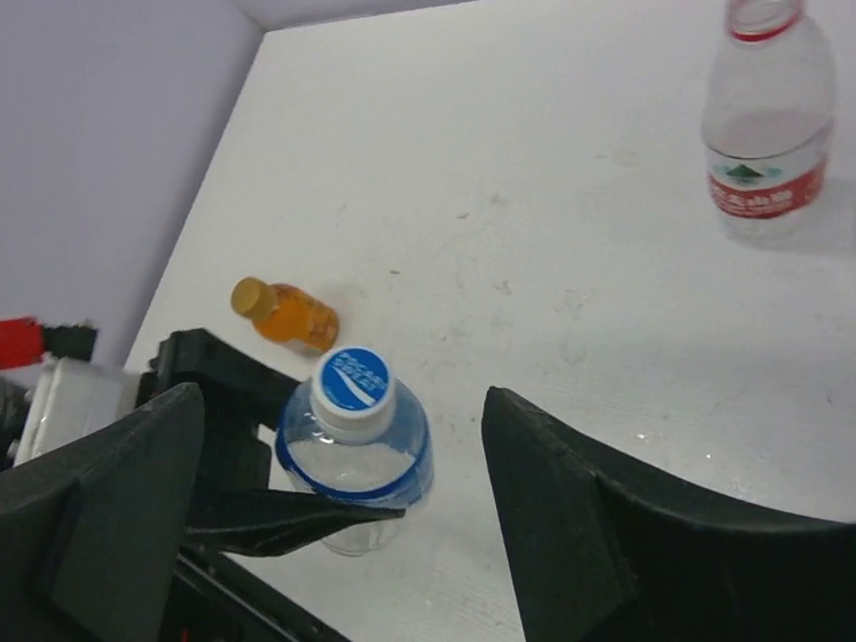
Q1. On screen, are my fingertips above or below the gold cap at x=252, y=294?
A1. Below

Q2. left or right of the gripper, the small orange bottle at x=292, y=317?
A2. Left

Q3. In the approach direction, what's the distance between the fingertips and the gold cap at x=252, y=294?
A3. 30.0cm

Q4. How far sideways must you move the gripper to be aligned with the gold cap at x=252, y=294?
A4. 9.4cm left

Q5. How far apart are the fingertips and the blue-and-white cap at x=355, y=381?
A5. 5.4cm

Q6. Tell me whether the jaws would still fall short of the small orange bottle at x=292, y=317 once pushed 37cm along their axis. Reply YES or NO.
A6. NO

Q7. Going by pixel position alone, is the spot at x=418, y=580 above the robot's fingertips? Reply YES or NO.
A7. NO

